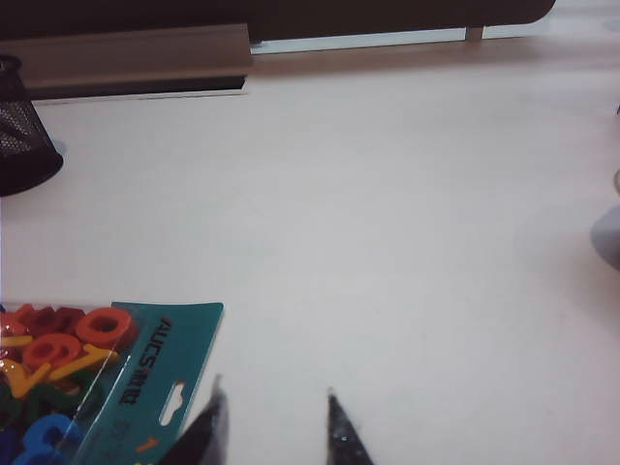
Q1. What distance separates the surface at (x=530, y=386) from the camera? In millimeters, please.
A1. That's 217 mm.

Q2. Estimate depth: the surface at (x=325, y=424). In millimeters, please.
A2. Somewhere near 209 mm.

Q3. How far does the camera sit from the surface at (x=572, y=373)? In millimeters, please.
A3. Estimated at 221 mm.

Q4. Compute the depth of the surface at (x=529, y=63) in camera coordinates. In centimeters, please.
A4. Roughly 55.8 cm.

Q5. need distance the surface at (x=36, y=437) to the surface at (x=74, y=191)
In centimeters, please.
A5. Just about 25.0 cm.

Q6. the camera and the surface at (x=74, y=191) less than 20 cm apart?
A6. no

